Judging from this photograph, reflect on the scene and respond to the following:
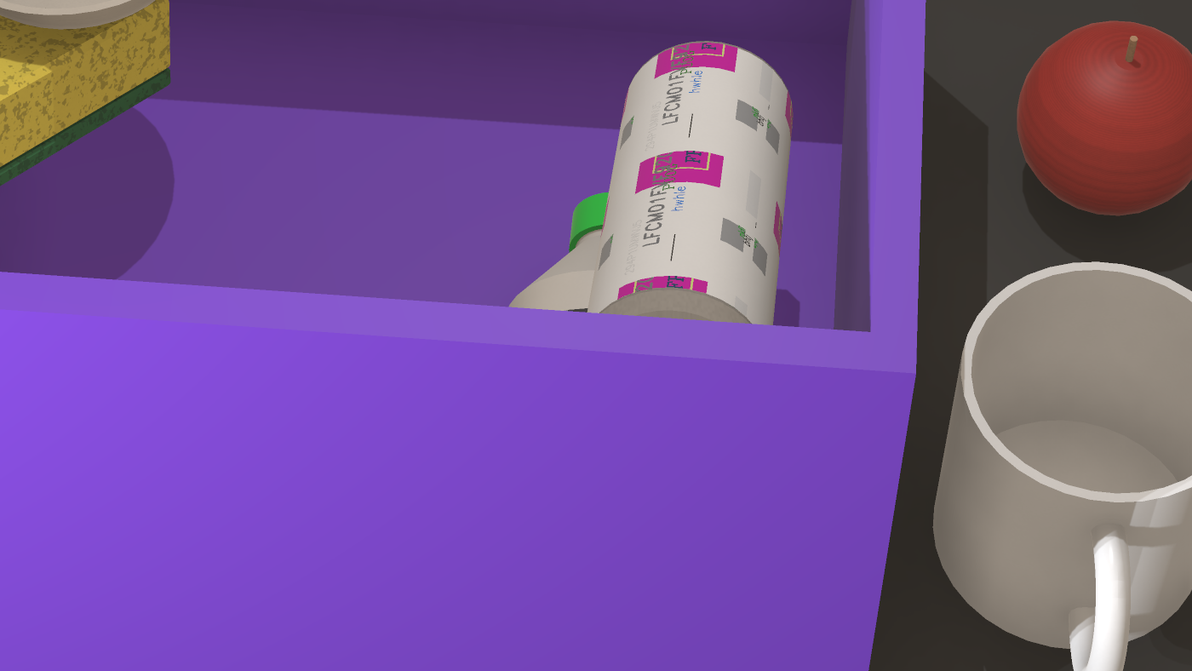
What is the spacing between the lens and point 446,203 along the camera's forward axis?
38.04 inches

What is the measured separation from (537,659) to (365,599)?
0.175 feet

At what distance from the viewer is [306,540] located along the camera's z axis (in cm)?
74.9

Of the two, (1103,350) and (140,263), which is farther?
(140,263)

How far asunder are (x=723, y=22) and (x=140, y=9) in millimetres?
217

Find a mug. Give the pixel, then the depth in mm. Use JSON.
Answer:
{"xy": [1083, 422], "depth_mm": 913}

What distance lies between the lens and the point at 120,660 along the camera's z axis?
812 millimetres

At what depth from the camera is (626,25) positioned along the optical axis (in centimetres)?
100.8

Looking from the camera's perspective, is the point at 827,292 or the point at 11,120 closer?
the point at 11,120

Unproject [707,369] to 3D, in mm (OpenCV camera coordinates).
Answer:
(26, 8, 669)

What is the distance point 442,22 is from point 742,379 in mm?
374

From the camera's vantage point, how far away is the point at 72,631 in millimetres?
801

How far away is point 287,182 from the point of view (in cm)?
97.1

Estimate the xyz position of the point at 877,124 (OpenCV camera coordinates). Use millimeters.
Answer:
(70, -52, 711)

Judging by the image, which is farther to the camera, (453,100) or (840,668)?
(453,100)

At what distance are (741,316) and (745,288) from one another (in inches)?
0.50

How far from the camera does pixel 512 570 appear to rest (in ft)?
2.468

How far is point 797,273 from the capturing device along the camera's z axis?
94.9 cm
